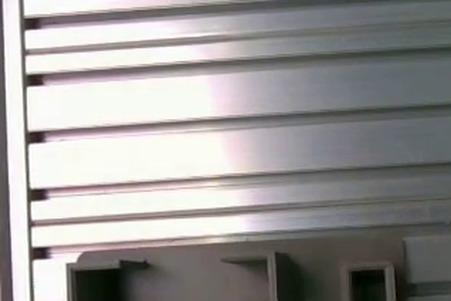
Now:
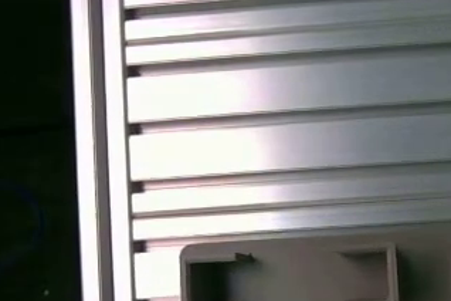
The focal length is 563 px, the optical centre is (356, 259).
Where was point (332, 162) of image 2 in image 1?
[228, 170]
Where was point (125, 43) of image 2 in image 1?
[25, 52]
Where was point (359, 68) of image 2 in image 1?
[255, 78]
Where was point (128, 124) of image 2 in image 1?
[28, 132]
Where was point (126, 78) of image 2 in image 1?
[27, 87]
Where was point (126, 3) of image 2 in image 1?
[27, 12]
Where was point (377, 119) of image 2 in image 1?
[272, 129]
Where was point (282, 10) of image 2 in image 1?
[181, 21]
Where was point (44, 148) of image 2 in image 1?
hidden
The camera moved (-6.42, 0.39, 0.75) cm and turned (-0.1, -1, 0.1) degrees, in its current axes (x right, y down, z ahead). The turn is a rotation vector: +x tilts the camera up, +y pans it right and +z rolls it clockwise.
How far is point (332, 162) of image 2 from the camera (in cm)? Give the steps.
Same point in image 1: (228, 170)
Lens distortion: small
With the camera's turn undone = (228, 170) rotated by (0.1, 1, -0.1) degrees = (238, 170)
Disparity in x = 238 − 332 = -94 px
Pixels from centre = 238 − 356 = -118 px
Depth = (focal length × move right − pixels from centre × move ahead) ÷ disparity = (563 × (-6.42) − (-118) × 0.75) ÷ (-94) = (-3614.46 − (-88.5)) ÷ (-94) = -3525.96 ÷ (-94) = 37.5 cm
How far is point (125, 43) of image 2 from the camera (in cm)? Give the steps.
Same point in image 1: (25, 52)
Lens distortion: too large to triangulate
Depth ≈ 38.2 cm
